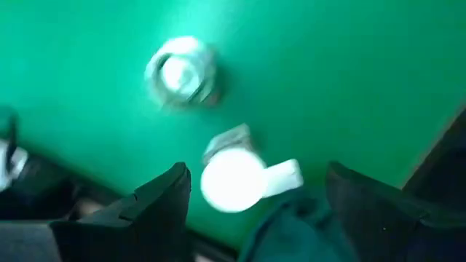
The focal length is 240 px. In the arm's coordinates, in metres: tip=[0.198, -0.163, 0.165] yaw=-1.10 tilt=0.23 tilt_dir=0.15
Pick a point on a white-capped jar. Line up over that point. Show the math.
White-capped jar: pixel (231, 178)
Where the gripper would land: (241, 144)
Gap right in the image ≈ -0.008 m
Gap up in the image ≈ -0.023 m
Image right, in the arm's axes = (cos(yaw), sin(yaw)) = (cos(-1.10), sin(-1.10)) = (0.454, -0.891)
Image up, in the arm's axes = (-sin(yaw), cos(yaw)) = (0.891, 0.454)
Move = gap right × image right + gap up × image up = -0.008 × (0.454, -0.891) + (-0.023) × (0.891, 0.454) = (-0.024, -0.003) m
Goal = tip + move = (0.198, -0.163) + (-0.024, -0.003) = (0.174, -0.166) m
Length of the move = √((-0.024)² + (-0.003)²) = 0.024 m
Lined up to begin with (within 0.02 m)? 0.024 ≥ 0.02, so no
